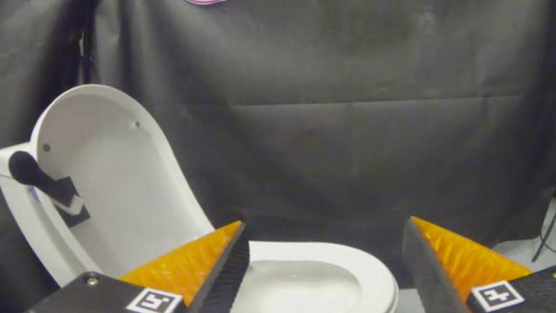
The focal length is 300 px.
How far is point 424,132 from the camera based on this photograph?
67.7 cm

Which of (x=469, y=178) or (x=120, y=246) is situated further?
(x=469, y=178)

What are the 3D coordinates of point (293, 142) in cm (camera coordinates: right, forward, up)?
(3.9, 78.3, 4.0)

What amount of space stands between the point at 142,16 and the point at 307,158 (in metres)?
0.72

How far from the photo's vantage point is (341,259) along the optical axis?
0.52 metres

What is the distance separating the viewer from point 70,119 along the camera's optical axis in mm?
402

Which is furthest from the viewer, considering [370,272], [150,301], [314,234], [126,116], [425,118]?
[314,234]

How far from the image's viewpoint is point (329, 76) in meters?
0.71

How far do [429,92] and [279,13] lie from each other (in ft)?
1.48

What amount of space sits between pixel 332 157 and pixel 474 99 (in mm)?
406

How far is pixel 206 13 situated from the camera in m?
0.76

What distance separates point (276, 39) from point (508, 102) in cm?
64.8

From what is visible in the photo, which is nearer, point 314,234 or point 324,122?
point 324,122

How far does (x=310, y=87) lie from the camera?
72.7 cm

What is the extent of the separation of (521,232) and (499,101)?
1.812 feet

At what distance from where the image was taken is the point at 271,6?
69.7 cm

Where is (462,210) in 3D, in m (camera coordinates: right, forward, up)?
(0.502, 0.717, -0.194)

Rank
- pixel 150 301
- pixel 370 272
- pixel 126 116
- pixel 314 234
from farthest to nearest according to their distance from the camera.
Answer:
pixel 314 234 > pixel 126 116 > pixel 370 272 > pixel 150 301

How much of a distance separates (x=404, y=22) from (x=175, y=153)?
784 mm

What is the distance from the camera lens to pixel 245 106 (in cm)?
79.6

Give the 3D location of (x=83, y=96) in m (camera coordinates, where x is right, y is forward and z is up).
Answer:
(-0.336, 0.427, 0.097)

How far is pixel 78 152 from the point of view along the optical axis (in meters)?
0.42
